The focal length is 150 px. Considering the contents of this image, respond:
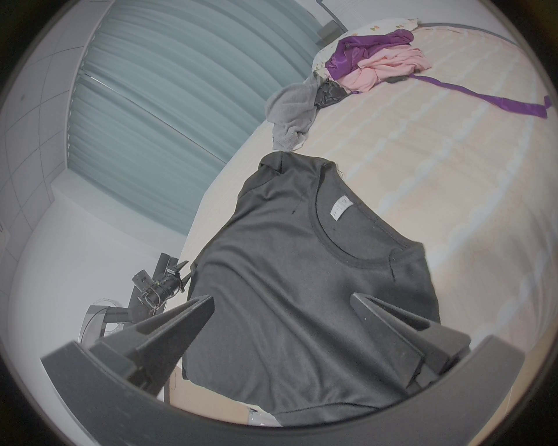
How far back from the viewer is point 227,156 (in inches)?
60.97

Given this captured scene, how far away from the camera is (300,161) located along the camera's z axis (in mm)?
281

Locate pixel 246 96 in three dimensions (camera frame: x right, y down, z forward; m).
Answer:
(-0.295, -1.165, 1.129)

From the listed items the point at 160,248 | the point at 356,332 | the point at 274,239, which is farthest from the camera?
the point at 160,248

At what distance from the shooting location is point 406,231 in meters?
0.12

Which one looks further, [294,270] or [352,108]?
[352,108]

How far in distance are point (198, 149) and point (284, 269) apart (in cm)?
175.3

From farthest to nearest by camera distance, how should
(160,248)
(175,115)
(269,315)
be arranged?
(160,248) > (175,115) > (269,315)

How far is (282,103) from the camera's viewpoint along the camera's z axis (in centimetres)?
35.2

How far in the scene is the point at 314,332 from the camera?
0.13m

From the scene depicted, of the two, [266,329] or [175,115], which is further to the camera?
[175,115]

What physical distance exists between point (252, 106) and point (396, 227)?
1586 millimetres

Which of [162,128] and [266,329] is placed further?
[162,128]

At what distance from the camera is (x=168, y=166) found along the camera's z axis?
1516 mm

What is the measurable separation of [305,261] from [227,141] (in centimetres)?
163.7

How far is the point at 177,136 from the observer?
1283 millimetres

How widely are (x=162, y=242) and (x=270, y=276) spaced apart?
266.2 centimetres

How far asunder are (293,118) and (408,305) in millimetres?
438

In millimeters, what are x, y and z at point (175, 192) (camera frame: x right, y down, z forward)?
(-1417, -415, 1797)

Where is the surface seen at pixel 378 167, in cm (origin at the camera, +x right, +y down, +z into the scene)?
(13.0, -7.2, 16.8)

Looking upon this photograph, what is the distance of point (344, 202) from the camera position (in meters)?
0.18

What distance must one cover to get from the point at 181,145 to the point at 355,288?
6.284 ft

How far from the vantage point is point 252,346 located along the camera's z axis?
174mm
